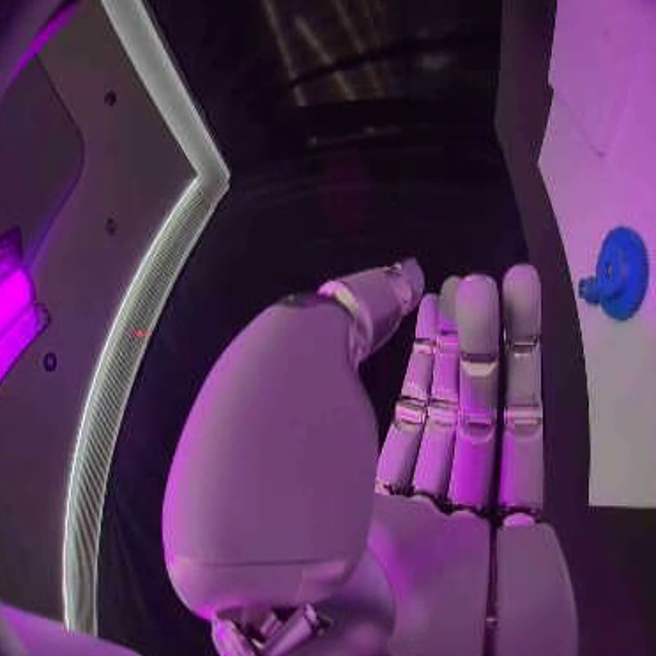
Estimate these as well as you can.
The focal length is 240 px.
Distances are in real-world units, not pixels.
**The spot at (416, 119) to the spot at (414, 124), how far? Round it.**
The distance separating the spot at (416, 119) and the spot at (414, 124) is roughly 3 cm.

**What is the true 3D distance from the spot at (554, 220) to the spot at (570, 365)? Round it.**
Between the spot at (554, 220) and the spot at (570, 365), the distance is 16 cm.

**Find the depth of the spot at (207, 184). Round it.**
From the viewpoint of this photo, the spot at (207, 184) is 152 cm away.

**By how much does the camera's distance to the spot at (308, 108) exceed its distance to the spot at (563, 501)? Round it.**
The depth of the spot at (308, 108) minus the depth of the spot at (563, 501) comes out to 110 cm.

